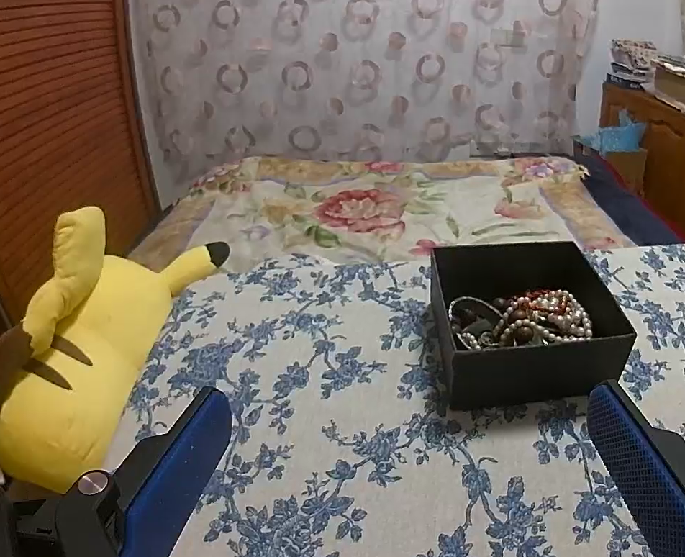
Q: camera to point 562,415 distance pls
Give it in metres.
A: That's 0.268 metres.
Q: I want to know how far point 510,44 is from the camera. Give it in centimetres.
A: Roughly 183.1 centimetres from the viewpoint.
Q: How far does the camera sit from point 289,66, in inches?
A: It's roughly 76.7 inches from the lens.
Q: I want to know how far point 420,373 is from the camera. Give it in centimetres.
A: 32.2 centimetres, roughly.
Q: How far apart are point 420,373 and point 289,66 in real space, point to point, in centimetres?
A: approx 198.0 centimetres
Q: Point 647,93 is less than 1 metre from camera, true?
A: No.
